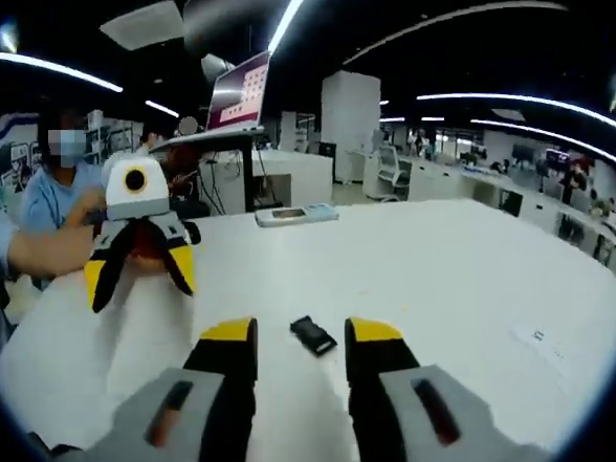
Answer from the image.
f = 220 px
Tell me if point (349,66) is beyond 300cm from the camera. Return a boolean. True
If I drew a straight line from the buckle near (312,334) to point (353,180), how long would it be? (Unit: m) About 4.625m
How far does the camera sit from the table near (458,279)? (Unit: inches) About 9.3in
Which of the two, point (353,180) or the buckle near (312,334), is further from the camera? Point (353,180)
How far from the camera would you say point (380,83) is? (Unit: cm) About 397.3cm
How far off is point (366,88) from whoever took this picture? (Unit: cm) About 392.3cm
